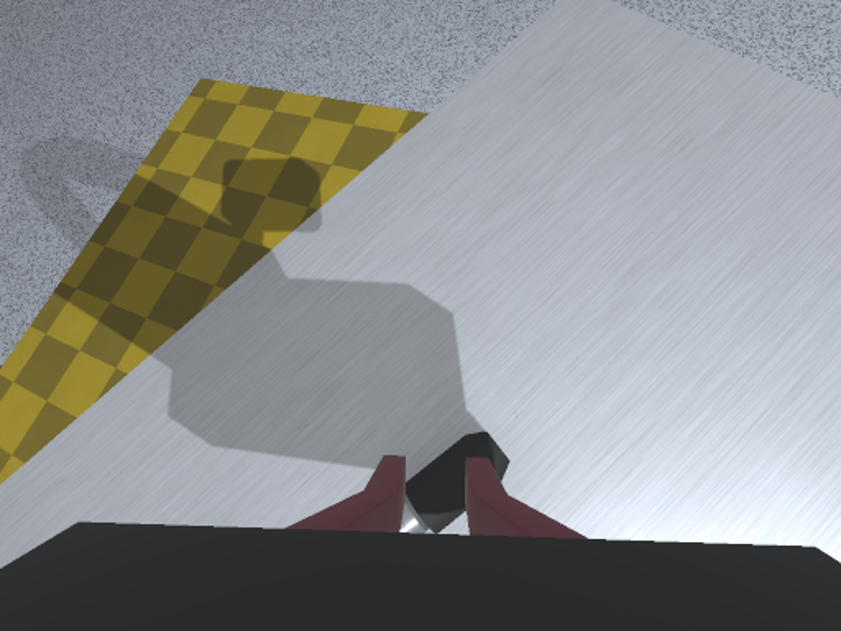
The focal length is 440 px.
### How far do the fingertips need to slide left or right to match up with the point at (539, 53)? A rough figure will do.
0.06 m to the right

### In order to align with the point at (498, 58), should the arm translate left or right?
right

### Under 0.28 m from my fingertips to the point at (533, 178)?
yes

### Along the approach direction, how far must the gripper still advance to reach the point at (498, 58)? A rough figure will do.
0.10 m

